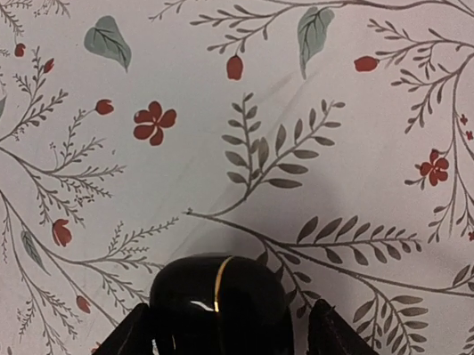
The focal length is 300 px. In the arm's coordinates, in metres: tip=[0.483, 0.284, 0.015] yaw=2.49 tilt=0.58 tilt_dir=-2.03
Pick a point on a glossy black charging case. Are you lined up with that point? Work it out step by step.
Glossy black charging case: at (218, 310)
Going straight down, the gripper lands at: (230, 316)
Gap right in the picture ≈ -0.001 m
Gap up in the picture ≈ 0.010 m
Picture right, in the arm's axes = (cos(yaw), sin(yaw)) = (cos(2.49), sin(2.49)) = (-0.795, 0.606)
Picture up, in the arm's axes = (-sin(yaw), cos(yaw)) = (-0.606, -0.795)
Move = gap right × picture right + gap up × picture up = -0.001 × (-0.795, 0.606) + 0.010 × (-0.606, -0.795) = (-0.005, -0.009) m
Target = tip + move = (0.483, 0.284) + (-0.005, -0.009) = (0.478, 0.275) m
Distance to move = √((-0.005)² + (-0.009)²) = 0.010 m
Lined up (within 0.02 m)? 0.010 < 0.02, so yes
